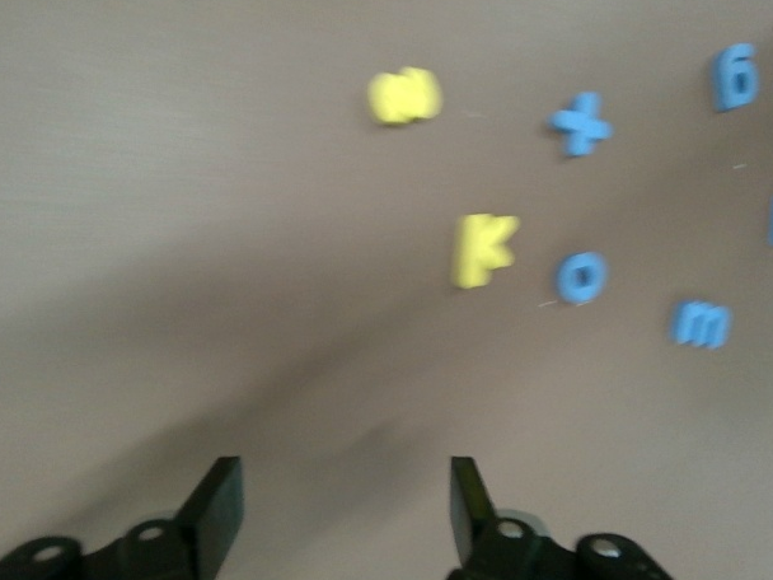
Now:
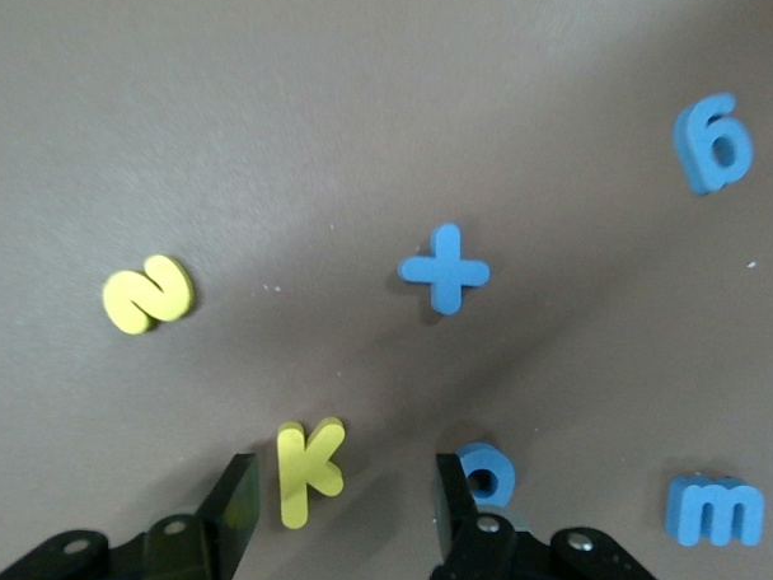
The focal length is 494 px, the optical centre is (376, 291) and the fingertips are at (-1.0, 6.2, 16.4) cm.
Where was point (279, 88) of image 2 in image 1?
out of view
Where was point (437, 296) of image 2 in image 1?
[578, 141]
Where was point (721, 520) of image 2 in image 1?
[703, 328]
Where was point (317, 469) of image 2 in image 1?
[497, 247]
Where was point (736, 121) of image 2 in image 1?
[754, 64]
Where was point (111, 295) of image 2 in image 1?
[380, 90]
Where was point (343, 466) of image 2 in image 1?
[514, 248]
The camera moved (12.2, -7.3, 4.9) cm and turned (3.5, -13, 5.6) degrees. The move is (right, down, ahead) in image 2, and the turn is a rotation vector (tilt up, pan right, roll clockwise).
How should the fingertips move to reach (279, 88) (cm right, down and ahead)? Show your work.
Match in image 1: out of view, so can't triangulate
Estimated depth ≈ 16.1 cm
Right of the camera = (x − centre x) × depth ÷ focal length = (279 − 376) × 16.1 ÷ 494 = -3.2 cm
Down from the camera = (y − centre y) × depth ÷ focal length = (88 − 291) × 16.1 ÷ 494 = -6.6 cm
From the fingertips = (right, down, depth) − fingertips = (-3.2, -6.6, 16.1) − (-1.0, 6.2, 16.4) = (-2.2, -12.8, -0.3) cm
Between the fingers? no
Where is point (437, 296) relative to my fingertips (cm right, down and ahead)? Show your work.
Match in image 1: (578, 141)
Lens distortion: small
Corrected for the turn = (578, 141) rotated by (-3.5, 13, -5.6) degrees = (702, 130)
Shift in x = 702 − 437 = 265 px
Pixels from centre = 702 − 376 = 326 px
Depth = (focal length × move right − pixels from centre × move ahead) ÷ shift = (494 × 12.2 − 326 × 4.9) ÷ 265 = (6026.8 − 1597.4) ÷ 265 = 4429.4 ÷ 265 = 16.7 cm
Right of the camera = (x − centre x) × depth ÷ focal length = (437 − 376) × 16.7 ÷ 494 = 2.1 cm
Down from the camera = (y − centre y) × depth ÷ focal length = (296 − 291) × 16.7 ÷ 494 = 0.2 cm
From the fingertips = (right, down, depth) − fingertips = (2.1, 0.2, 16.7) − (-1.0, 6.2, 16.4) = (3.1, -6.0, 0.3) cm
Between the fingers? no
